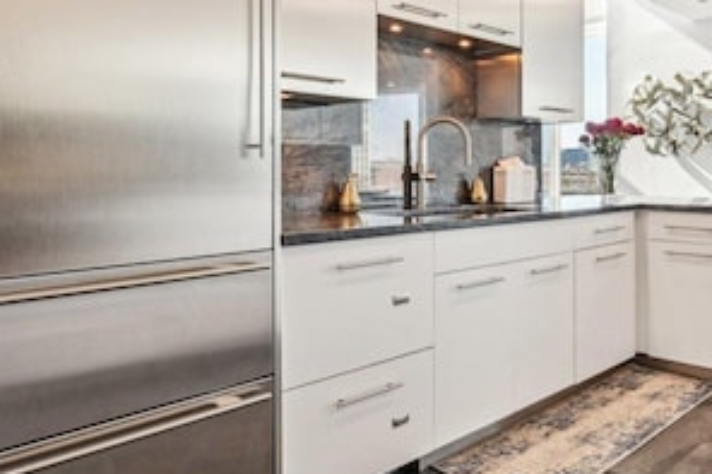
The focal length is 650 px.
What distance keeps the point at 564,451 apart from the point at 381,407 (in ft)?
2.57

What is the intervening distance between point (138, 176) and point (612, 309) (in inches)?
89.3

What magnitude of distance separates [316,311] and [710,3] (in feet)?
15.6

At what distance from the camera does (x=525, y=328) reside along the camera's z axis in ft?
8.47

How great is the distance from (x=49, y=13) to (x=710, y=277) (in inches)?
110

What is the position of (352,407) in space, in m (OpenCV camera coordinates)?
(0.01, 0.51, 2.08)

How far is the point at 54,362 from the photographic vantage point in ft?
5.11

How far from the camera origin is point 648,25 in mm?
5789

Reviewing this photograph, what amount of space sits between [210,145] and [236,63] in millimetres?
228

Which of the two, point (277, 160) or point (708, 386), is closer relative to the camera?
point (277, 160)

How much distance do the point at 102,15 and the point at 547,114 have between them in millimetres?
2345

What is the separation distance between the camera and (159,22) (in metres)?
1.62

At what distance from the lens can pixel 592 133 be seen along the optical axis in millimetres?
3629

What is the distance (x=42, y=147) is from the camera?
149 cm

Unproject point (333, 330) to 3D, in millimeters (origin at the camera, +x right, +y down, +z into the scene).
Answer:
(-47, 268, 2009)

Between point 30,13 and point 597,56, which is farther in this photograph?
point 597,56

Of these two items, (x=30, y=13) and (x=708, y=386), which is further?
(x=708, y=386)

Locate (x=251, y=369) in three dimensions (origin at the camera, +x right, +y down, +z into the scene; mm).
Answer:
(-252, 337, 1842)

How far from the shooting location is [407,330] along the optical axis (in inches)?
85.9

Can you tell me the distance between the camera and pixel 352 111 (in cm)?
286

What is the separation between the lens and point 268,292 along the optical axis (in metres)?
1.85

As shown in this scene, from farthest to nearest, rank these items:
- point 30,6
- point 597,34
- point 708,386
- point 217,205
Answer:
point 597,34, point 708,386, point 217,205, point 30,6

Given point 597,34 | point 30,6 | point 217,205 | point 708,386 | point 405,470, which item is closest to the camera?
point 30,6
